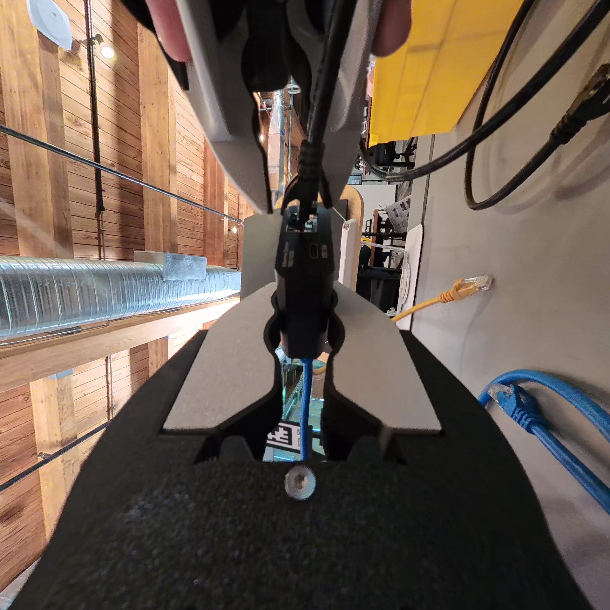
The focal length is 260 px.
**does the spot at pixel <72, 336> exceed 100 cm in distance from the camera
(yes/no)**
Yes.

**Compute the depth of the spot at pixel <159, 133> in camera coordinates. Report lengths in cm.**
~299.6 cm.

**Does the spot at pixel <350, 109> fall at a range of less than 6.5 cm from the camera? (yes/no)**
No.

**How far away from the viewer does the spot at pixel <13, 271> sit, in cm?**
~141.2 cm.

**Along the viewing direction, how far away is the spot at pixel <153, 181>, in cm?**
~309.3 cm.

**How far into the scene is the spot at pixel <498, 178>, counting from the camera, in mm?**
~204 mm.

